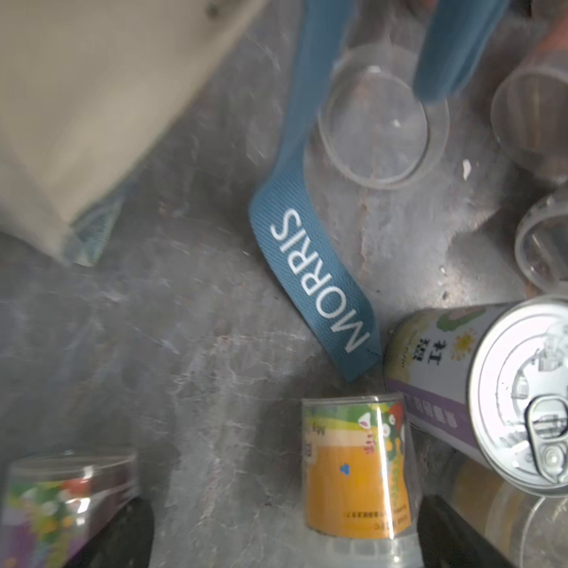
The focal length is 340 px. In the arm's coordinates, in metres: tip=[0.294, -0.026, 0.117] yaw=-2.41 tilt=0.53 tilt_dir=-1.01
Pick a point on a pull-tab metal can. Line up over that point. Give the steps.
Pull-tab metal can: at (515, 383)
Going straight down, the gripper lands at: (267, 409)
Error right in the image ≈ 0.099 m
Error up in the image ≈ 0.024 m
Image right, in the arm's axes = (cos(yaw), sin(yaw)) = (cos(-2.41), sin(-2.41)) = (-0.744, -0.668)
Image up, in the arm's axes = (-sin(yaw), cos(yaw)) = (0.668, -0.744)
Move = error right × image right + error up × image up = 0.099 × (-0.744, -0.668) + 0.024 × (0.668, -0.744) = (-0.058, -0.084) m
Target = tip + move = (0.294, -0.026) + (-0.058, -0.084) = (0.236, -0.110) m
Distance to move = √((-0.058)² + (-0.084)²) = 0.102 m
Lined up to begin with (within 0.02 m)? 0.102 ≥ 0.02, so no
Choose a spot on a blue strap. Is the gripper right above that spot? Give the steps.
Blue strap: at (327, 298)
Going straight down, the gripper lands at: (267, 409)
Error right in the image ≈ 0.037 m
Error up in the image ≈ 0.062 m
Image right, in the arm's axes = (cos(yaw), sin(yaw)) = (cos(-2.41), sin(-2.41)) = (-0.744, -0.668)
Image up, in the arm's axes = (-sin(yaw), cos(yaw)) = (0.668, -0.744)
Move = error right × image right + error up × image up = 0.037 × (-0.744, -0.668) + 0.062 × (0.668, -0.744) = (0.014, -0.071) m
Target = tip + move = (0.294, -0.026) + (0.014, -0.071) = (0.308, -0.097) m
Distance to move = √(0.014² + (-0.071)²) = 0.072 m
Lined up (within 0.02 m)? 0.072 ≥ 0.02, so no
